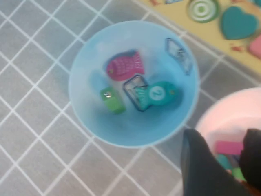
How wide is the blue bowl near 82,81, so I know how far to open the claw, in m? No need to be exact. 0.12 metres.
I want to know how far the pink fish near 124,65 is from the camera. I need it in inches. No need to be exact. 10 inches.
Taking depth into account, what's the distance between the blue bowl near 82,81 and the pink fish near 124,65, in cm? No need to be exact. 5 centimetres.
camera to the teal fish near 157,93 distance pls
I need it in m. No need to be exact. 0.25 metres.
